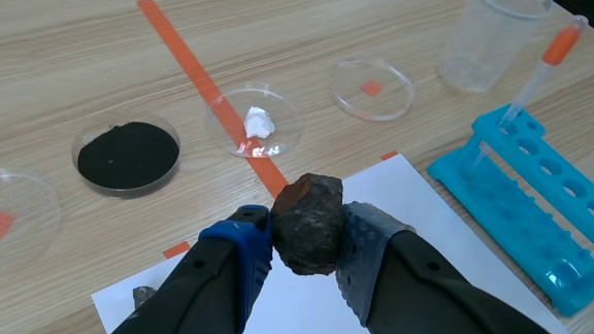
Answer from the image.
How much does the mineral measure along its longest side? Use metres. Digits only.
0.034

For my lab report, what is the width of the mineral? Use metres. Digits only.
0.022

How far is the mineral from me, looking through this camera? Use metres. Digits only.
0.126

